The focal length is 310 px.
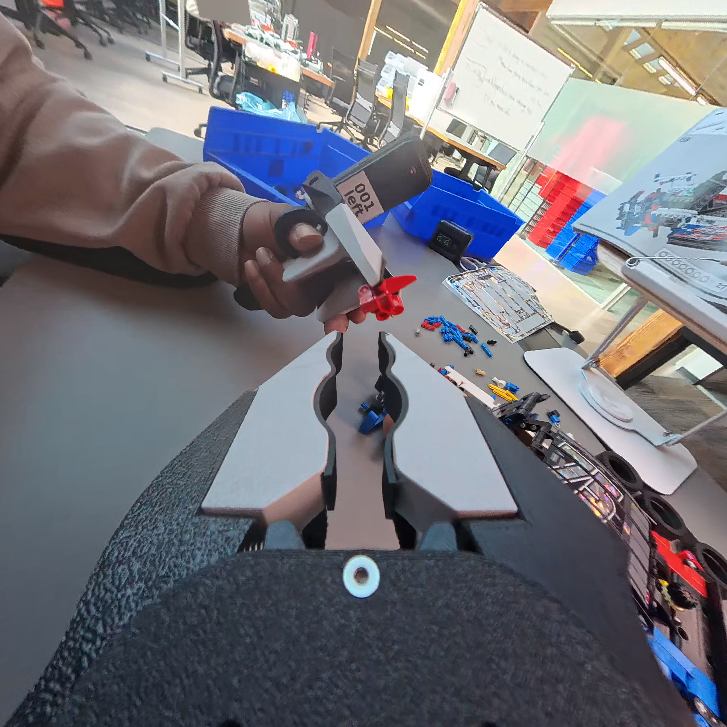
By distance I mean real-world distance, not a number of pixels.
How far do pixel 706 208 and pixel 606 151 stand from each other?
4962mm

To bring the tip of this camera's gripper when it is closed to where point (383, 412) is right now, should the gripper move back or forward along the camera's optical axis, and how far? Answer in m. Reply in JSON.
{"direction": "forward", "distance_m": 0.113}

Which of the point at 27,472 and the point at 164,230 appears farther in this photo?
the point at 164,230

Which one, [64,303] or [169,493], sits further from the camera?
[64,303]

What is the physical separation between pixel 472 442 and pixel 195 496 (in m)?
0.066

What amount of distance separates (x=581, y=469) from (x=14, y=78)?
0.503 metres

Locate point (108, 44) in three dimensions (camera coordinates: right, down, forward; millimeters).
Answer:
(-2923, -3666, 3501)

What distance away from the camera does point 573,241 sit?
4.265 m

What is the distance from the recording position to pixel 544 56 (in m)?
2.312

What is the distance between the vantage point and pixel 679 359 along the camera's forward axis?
2.937m

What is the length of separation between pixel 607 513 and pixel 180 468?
243mm

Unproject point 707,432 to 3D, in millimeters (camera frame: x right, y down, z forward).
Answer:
(2509, 501, 2223)

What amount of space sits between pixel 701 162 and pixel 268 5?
5.287 m

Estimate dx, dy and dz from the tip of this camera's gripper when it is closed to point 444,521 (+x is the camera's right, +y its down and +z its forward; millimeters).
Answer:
(17, 48, -89)

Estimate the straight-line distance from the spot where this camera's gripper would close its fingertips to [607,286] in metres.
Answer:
5.455

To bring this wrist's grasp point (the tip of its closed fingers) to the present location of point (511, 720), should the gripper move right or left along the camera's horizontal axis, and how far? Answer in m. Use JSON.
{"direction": "right", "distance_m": 0.018}

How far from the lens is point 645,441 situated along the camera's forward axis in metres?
0.403

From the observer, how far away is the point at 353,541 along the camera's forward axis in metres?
0.195

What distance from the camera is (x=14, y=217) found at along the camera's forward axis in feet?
0.788

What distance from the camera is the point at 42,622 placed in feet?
0.423

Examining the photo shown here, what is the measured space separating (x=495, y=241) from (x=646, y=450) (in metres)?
0.531

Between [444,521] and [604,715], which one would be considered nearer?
[604,715]

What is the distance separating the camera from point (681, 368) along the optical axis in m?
2.916

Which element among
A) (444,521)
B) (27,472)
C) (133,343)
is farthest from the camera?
(133,343)

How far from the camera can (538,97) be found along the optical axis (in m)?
2.475

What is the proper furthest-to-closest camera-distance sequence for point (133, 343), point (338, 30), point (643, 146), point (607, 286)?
point (338, 30), point (607, 286), point (643, 146), point (133, 343)

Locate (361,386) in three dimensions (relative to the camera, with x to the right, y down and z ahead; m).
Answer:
(-0.002, 0.022, 0.294)
